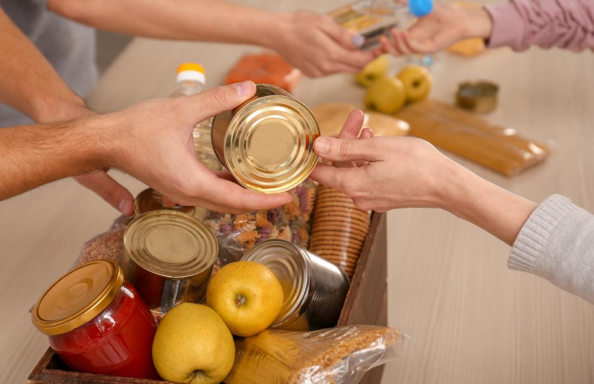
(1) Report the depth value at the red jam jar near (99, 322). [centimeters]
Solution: 78.1
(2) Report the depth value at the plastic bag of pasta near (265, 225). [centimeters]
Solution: 95.6
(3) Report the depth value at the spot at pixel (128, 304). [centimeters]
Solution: 80.2
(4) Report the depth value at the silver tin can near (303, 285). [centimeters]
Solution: 86.4
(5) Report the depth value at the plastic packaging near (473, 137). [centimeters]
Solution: 128.4
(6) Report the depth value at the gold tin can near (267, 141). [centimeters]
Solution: 84.5
